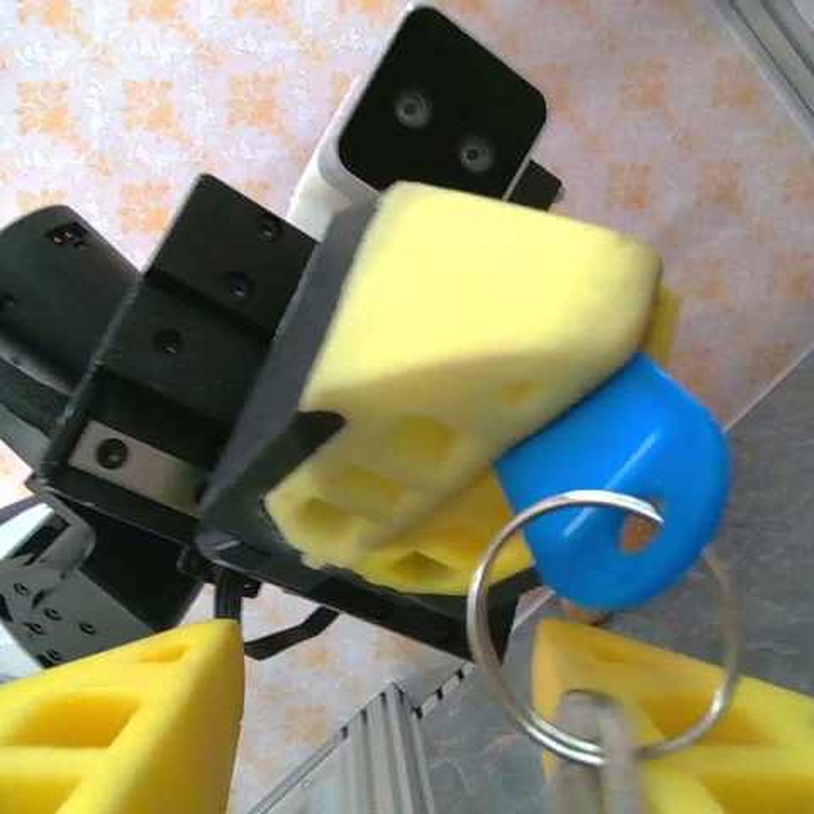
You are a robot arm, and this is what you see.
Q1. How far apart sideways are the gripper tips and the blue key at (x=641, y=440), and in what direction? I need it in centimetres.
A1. Right 2 cm.

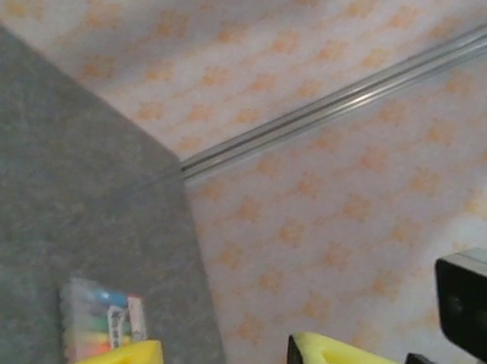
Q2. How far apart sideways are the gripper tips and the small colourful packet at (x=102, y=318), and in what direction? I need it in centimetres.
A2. Left 13 cm.

